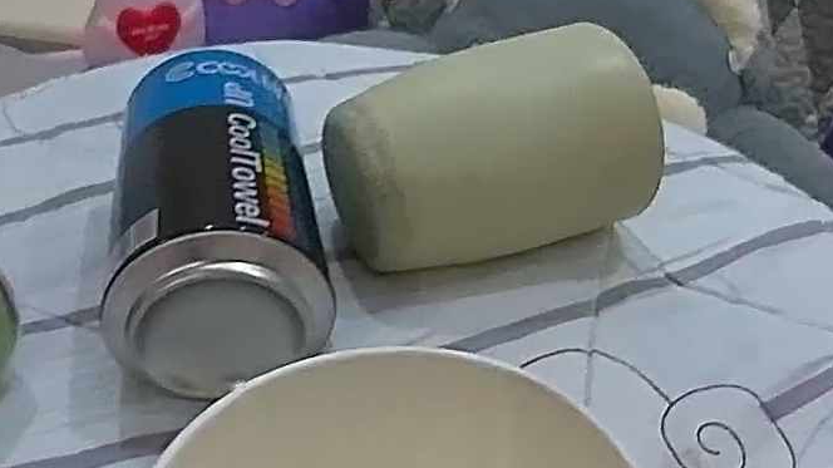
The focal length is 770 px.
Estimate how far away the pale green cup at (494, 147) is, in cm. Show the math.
Real span ≈ 7.2 cm
Edge pixels: (470, 48), (521, 253)
Apparent span = sqrt((521 - 470)^2 + (253 - 48)^2) = 211 px
Distance = focal length * real span / apparent span = 770 * 7.2 / 211 = 26.3 cm
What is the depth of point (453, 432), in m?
0.127
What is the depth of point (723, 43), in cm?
73.4
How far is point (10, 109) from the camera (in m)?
0.342
